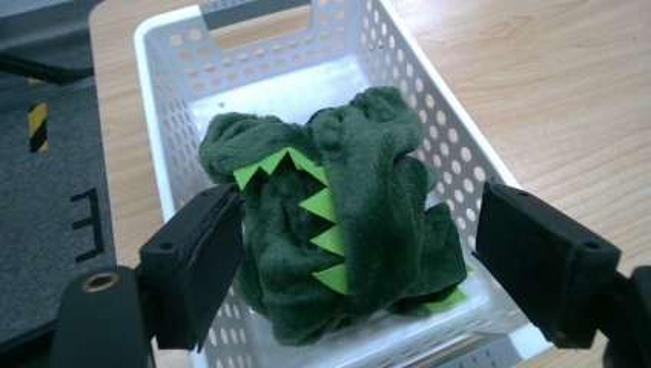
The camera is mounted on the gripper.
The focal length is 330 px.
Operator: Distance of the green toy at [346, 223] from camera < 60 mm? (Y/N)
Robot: N
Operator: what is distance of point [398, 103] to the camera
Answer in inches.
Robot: Point [398, 103] sits about 8.2 in away.
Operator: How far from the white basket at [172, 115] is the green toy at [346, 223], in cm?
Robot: roughly 15.5 cm
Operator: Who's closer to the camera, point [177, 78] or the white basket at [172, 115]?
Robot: The white basket at [172, 115] is the nearer one.
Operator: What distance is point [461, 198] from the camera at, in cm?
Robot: Around 21.2 cm.
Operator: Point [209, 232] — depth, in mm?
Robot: Somewhere near 77 mm.
